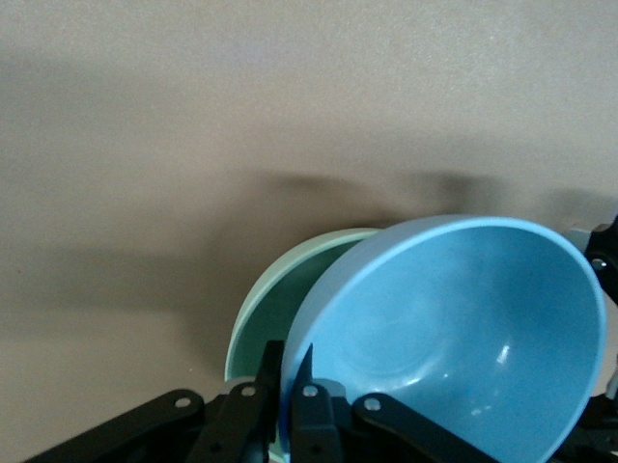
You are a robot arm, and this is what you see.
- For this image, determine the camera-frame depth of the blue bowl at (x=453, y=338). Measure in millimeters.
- 174 mm
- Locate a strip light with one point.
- no strip light in this image
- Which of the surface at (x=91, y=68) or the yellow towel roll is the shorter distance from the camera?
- not in the image
